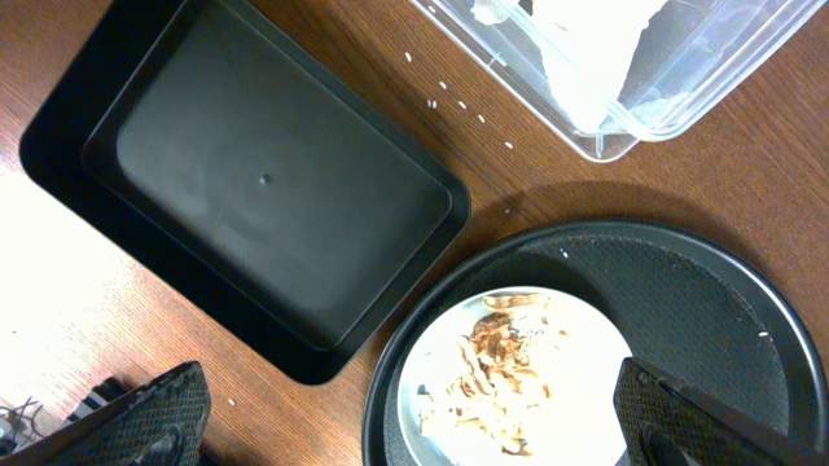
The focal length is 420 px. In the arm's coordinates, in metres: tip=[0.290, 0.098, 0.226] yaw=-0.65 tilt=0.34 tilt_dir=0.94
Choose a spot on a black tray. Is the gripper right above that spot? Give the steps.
Black tray: at (205, 144)
Spot straight below the gripper: (416, 243)
Gap right in the picture: about -0.163 m
Gap up in the picture: about 0.076 m
Picture right, in the arm's axes = (cos(yaw), sin(yaw)) = (cos(-0.65), sin(-0.65)) = (0.796, -0.605)
Picture up, in the arm's axes = (-sin(yaw), cos(yaw)) = (0.605, 0.796)
Move = gap right * picture right + gap up * picture up = -0.163 * (0.796, -0.605) + 0.076 * (0.605, 0.796) = (-0.084, 0.159) m
Target = tip + move = (0.290, 0.098) + (-0.084, 0.159) = (0.206, 0.257) m
Distance to move = sqrt((-0.084)^2 + 0.159^2) = 0.180 m
Lined up (within 0.02 m)? 0.180 >= 0.02, so no
